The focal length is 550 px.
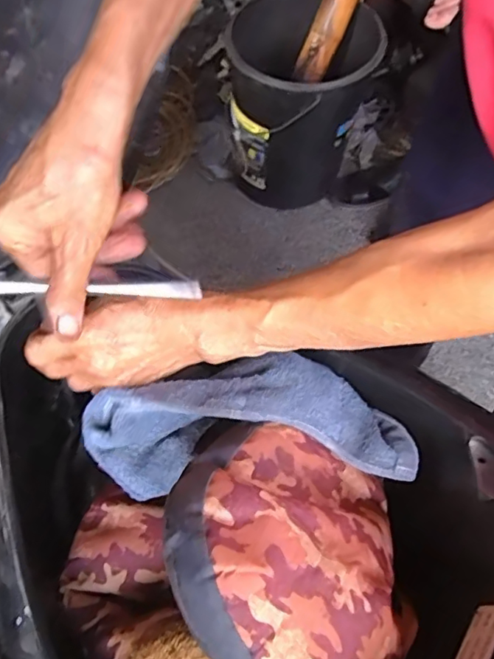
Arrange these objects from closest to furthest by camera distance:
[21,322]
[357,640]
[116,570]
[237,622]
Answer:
[237,622] → [357,640] → [116,570] → [21,322]

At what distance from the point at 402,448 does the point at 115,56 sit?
0.997ft

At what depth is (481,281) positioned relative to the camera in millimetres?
276

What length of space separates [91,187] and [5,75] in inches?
7.03

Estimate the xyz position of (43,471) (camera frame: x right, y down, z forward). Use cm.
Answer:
(-17.7, 12.4, 44.7)

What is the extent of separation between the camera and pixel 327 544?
0.302 m

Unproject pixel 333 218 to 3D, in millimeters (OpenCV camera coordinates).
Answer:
(207, -265, 1419)

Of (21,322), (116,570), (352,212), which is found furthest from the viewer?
(352,212)

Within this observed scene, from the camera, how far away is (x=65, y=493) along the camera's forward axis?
0.464 m

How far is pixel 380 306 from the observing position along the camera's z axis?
0.302 meters

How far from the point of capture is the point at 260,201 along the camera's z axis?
4.503ft

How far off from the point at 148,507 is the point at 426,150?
43.4 cm

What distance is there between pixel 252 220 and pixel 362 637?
3.861 feet

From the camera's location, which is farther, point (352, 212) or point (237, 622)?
point (352, 212)

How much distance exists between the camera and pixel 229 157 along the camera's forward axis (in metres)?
1.474

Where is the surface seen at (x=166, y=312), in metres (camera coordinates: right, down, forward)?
(-0.056, -0.010, 0.375)

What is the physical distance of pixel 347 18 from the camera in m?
1.269

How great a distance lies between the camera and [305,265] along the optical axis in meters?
1.369

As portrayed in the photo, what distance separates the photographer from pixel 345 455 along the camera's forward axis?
0.380 meters

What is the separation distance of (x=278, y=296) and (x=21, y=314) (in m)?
0.241

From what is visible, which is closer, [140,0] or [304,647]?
[304,647]

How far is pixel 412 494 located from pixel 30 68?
42.1 centimetres
